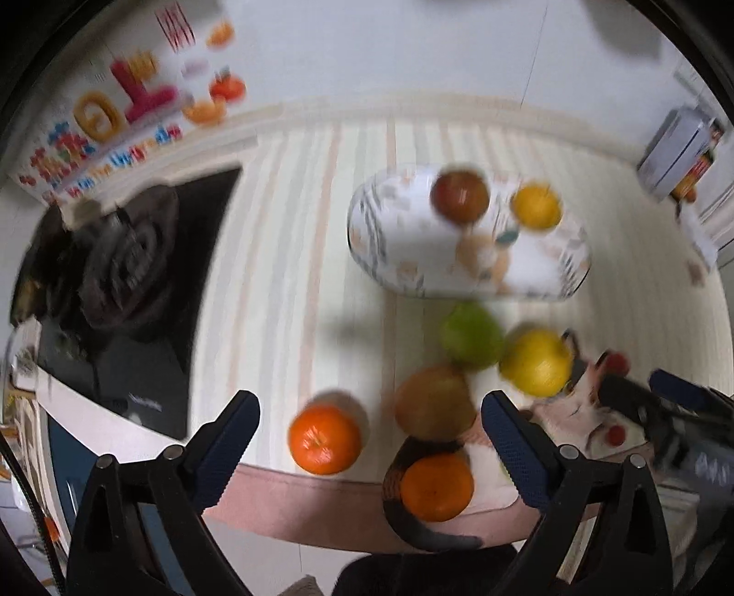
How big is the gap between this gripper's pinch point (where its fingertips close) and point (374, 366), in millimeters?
139

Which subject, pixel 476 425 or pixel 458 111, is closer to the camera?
pixel 476 425

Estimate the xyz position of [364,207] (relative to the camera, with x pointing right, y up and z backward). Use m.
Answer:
(-0.004, 0.115, -0.297)

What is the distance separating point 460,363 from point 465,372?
3.8cm

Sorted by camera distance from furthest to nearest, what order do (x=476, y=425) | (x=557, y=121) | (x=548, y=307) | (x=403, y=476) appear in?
(x=557, y=121) > (x=548, y=307) > (x=476, y=425) > (x=403, y=476)

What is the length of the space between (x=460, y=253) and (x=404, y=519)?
281 mm

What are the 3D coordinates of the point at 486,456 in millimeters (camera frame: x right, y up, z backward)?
(114, -142, -231)

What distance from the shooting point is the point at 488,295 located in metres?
0.248

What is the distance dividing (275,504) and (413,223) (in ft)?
1.125

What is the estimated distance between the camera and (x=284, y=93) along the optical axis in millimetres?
317

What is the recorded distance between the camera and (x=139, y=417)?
269 mm

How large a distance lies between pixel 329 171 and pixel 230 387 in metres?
0.299

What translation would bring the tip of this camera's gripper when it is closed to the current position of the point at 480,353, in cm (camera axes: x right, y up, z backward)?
(9.1, 0.1, -8.5)

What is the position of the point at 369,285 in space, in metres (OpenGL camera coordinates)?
(0.001, 0.027, -0.292)

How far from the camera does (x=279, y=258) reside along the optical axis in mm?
313

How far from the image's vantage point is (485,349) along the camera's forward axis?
8.46 inches

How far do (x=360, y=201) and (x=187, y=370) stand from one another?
284mm

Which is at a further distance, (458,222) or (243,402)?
(458,222)

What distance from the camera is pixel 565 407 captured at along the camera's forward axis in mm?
233

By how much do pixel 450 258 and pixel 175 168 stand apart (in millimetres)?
530

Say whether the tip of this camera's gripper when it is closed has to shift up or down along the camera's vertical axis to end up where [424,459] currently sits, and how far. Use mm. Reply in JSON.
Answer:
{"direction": "down", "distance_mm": 91}

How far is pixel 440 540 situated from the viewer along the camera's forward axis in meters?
0.208

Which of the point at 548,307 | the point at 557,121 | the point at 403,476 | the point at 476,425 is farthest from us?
the point at 557,121

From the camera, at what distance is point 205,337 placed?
0.295 m

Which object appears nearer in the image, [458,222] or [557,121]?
[458,222]

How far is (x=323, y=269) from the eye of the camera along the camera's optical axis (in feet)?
0.994

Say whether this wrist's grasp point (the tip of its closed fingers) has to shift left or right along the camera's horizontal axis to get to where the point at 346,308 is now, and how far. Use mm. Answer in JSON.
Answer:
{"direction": "left", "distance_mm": 22}
